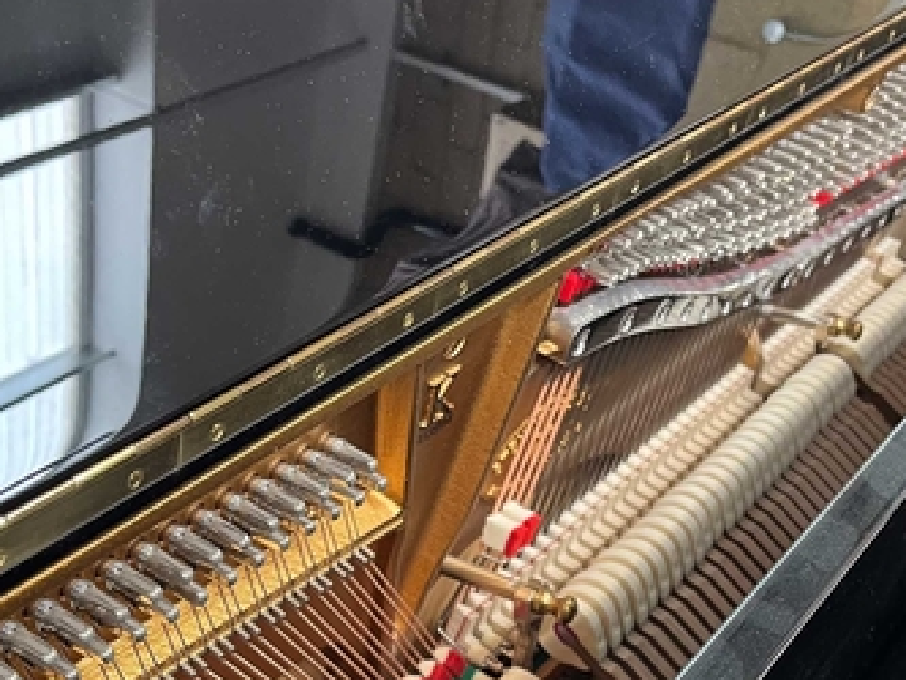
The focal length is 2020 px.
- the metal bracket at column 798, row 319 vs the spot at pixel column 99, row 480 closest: The spot at pixel column 99, row 480.
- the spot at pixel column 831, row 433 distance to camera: 128.5 centimetres.
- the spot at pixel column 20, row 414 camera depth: 77.5 centimetres.
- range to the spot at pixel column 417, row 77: 94.5 centimetres.
